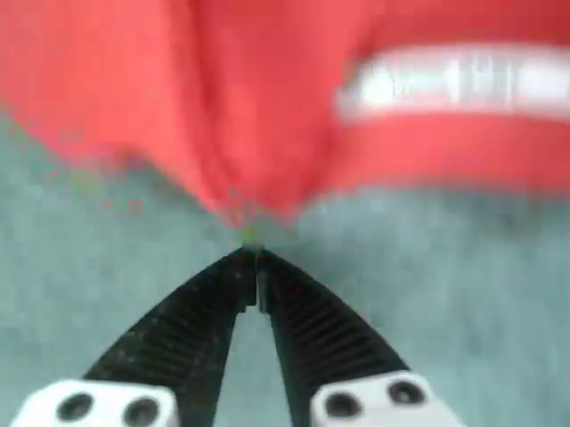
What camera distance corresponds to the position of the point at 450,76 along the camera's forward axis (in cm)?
9.6

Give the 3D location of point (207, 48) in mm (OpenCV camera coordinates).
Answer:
(-17, -38, 96)

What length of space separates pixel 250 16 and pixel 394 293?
0.088m

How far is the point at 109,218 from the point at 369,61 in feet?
0.271

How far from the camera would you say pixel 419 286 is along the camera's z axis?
124 mm

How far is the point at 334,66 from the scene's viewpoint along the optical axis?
0.096 meters

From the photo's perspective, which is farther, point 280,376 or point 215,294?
point 280,376

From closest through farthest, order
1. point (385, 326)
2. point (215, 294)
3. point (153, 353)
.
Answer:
point (153, 353) → point (215, 294) → point (385, 326)

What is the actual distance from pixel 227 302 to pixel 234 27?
0.224ft

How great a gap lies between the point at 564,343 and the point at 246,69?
0.132 m

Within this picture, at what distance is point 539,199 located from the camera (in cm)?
11.0

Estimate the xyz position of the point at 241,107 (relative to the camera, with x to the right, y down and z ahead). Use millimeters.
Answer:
(-10, -26, 102)

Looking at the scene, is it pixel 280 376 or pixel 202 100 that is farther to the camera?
pixel 280 376

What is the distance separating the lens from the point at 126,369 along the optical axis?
8.1 centimetres

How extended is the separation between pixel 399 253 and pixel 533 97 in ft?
0.172

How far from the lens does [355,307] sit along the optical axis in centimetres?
12.9

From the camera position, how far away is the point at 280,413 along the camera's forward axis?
0.498 ft

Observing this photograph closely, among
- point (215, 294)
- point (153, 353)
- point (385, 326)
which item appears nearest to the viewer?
point (153, 353)

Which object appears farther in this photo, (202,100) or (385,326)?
(385,326)

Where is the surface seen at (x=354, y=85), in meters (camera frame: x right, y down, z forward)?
(0.018, -0.030, 0.099)

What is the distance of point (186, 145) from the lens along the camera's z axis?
0.105 metres

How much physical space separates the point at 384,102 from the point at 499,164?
3.4 centimetres

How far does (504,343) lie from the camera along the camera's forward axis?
0.133m
